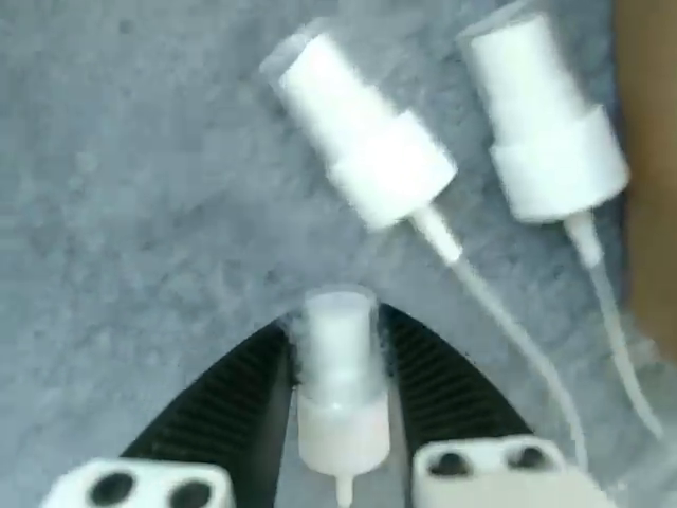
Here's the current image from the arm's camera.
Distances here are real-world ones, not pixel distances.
Measure the spot at (245,151) to the spot at (151,146), straight line.
around 21mm
Measure the spot at (585,66) to the spot at (152,345), straight line.
around 123mm
Measure the spot at (244,416) to the spot at (436,148), straight line.
around 63mm
Does the spot at (436,148) fall at a range of less than 50mm from the camera? Return a boolean.
false
I'd like the distance from the camera to the spot at (151,146).
around 109mm
